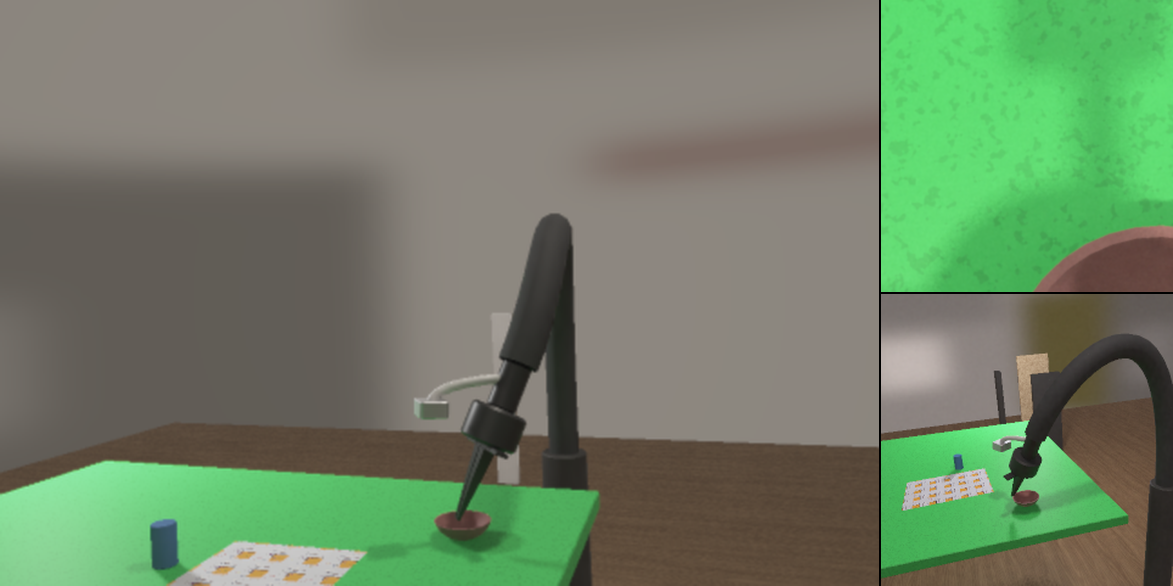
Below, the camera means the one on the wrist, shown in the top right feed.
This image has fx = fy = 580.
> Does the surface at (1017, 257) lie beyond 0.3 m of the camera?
no
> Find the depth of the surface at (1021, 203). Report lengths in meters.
0.180 m
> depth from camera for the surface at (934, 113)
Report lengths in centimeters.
18.3 cm
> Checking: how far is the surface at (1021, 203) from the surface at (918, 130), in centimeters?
4.0 cm
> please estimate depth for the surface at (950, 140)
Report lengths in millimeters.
182 mm
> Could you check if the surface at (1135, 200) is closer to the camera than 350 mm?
yes
